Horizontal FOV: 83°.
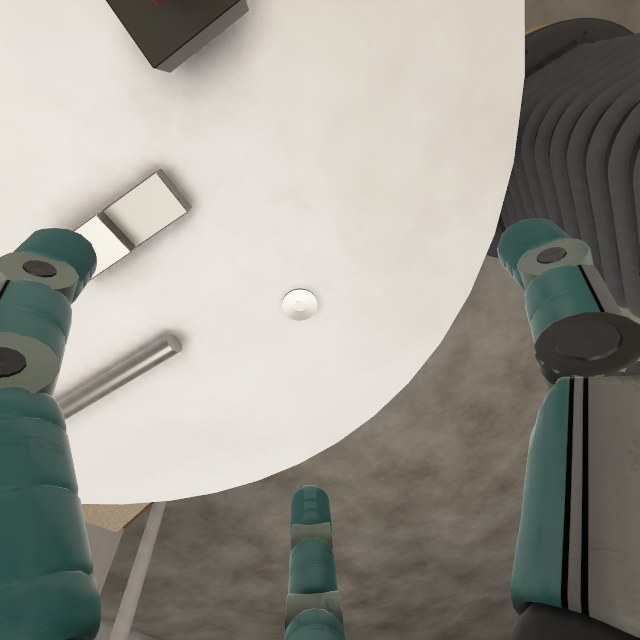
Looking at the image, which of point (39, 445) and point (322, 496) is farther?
point (322, 496)

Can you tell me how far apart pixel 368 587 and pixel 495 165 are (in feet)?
9.653

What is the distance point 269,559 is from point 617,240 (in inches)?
95.36

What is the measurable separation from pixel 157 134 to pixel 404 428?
5.357 ft

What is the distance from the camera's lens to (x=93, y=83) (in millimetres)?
350

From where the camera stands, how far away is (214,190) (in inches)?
16.15

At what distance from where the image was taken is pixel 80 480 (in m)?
0.633

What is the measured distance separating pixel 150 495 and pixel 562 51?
4.080ft

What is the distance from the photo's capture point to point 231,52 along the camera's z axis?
34.8 cm

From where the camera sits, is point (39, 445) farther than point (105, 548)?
No

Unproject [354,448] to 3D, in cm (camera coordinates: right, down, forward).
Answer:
(16.9, 62.8, 177.0)

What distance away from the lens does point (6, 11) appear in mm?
319

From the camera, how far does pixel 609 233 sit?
1.950ft

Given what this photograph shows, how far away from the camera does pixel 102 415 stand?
1.846 feet

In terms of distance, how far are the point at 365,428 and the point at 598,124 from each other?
143.6cm

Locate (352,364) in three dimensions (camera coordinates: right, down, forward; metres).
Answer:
(0.050, 0.068, 0.557)

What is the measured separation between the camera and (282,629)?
2.750 meters

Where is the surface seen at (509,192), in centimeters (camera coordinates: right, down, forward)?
(44.6, -30.0, 85.2)

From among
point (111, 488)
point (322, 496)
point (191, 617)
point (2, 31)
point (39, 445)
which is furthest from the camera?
point (191, 617)

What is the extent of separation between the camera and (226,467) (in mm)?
651

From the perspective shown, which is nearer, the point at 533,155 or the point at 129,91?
the point at 129,91

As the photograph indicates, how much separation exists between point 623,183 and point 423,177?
12.55 inches

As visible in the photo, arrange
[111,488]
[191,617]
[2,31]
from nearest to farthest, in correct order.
1. [2,31]
2. [111,488]
3. [191,617]
